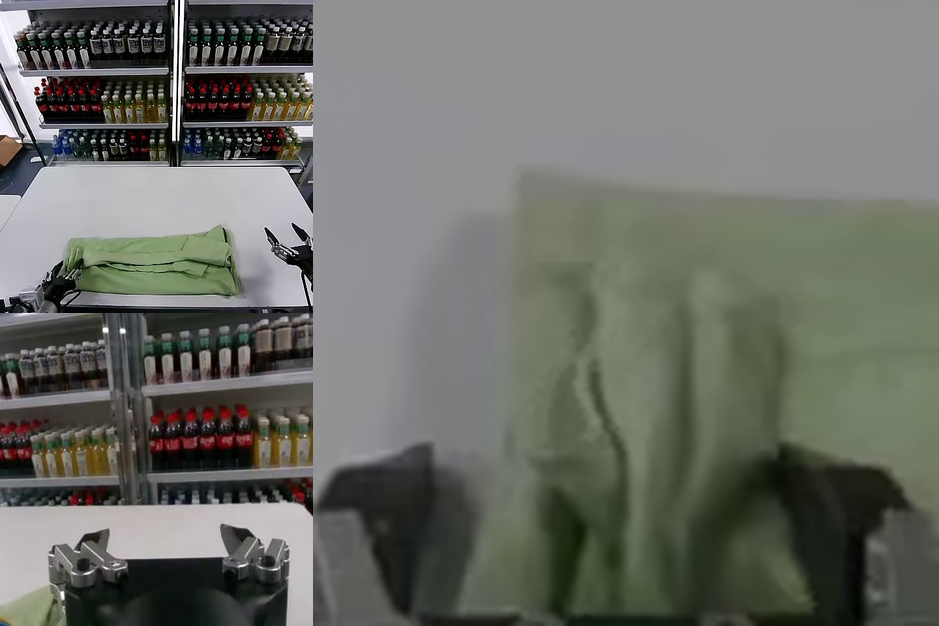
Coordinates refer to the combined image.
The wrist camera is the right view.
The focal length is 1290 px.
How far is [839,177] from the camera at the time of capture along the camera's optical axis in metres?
0.312

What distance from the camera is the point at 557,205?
28.8 cm

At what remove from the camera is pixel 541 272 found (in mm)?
270

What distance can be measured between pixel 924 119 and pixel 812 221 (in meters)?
0.066

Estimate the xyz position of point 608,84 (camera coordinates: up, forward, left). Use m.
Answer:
(0.060, 0.334, 0.005)

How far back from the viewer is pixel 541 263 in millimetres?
272

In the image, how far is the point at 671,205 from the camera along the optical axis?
28.9 cm

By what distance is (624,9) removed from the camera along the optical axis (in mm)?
364

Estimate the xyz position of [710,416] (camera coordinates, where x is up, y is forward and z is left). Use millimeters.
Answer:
(-20, 261, -16)

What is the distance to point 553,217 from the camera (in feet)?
0.932

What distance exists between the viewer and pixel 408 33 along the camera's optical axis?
13.68 inches

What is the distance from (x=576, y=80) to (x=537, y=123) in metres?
0.022

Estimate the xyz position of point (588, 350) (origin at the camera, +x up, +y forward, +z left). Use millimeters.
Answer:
(-7, 251, 8)

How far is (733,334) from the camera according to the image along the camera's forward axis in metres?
0.270
